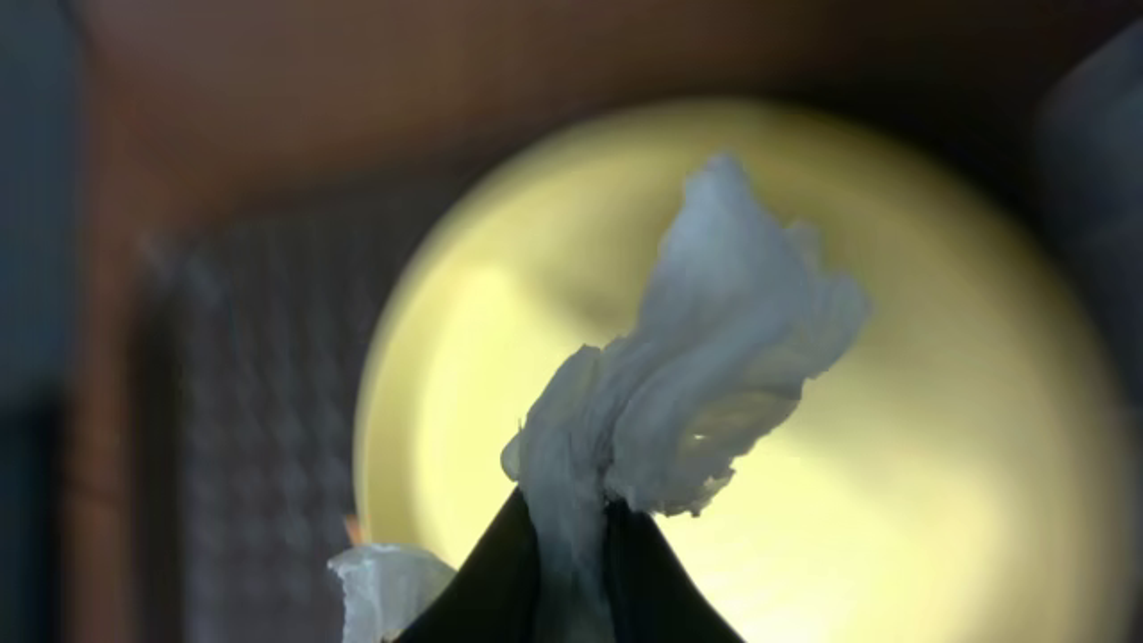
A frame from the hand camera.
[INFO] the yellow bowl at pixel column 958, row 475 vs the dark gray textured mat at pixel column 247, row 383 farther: The dark gray textured mat
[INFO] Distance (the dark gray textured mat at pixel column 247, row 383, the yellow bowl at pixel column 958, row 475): 22 centimeters
